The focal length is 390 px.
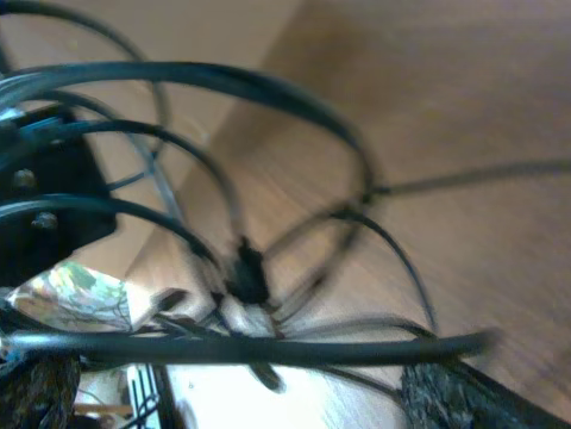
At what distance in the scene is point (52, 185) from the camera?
16.9 cm

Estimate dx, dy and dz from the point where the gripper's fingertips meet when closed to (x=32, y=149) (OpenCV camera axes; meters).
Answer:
(-0.104, -0.064, 0.069)

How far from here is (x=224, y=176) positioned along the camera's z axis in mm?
720

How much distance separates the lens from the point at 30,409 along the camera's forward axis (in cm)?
6.9

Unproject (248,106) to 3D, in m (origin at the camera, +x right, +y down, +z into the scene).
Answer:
(-0.078, -0.222, 0.791)

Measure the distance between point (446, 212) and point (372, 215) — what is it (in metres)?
0.078

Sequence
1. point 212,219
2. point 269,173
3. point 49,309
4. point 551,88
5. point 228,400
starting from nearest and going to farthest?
point 551,88 < point 228,400 < point 269,173 < point 212,219 < point 49,309

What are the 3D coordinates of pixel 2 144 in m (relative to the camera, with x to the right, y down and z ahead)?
(-0.117, -0.029, 0.147)

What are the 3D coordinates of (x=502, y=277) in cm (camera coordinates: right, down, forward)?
(15.5, 4.5, 29.4)

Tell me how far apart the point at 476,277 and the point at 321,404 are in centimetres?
17.2

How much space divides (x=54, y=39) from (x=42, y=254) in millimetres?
692

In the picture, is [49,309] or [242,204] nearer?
[242,204]

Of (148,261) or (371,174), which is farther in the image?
(148,261)

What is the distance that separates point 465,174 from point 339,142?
0.610ft

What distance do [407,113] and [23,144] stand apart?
0.386 m

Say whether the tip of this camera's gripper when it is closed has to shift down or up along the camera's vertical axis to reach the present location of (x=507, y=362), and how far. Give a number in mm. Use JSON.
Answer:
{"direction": "down", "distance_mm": 63}

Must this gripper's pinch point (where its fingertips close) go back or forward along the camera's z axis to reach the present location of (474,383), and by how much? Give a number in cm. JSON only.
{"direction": "back", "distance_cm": 2.1}

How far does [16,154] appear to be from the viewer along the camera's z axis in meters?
0.152

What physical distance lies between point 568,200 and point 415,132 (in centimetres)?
16.4

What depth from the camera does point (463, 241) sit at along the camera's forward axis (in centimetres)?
32.8

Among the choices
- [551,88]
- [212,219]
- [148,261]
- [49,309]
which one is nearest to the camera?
[551,88]

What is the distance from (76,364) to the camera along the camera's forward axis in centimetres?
8.8

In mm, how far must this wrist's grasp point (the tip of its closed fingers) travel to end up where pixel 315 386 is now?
300

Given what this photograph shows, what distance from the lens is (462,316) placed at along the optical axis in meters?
0.301

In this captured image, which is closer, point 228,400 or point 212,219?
point 228,400

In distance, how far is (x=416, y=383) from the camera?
0.091 meters

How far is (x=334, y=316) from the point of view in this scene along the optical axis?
1.268ft
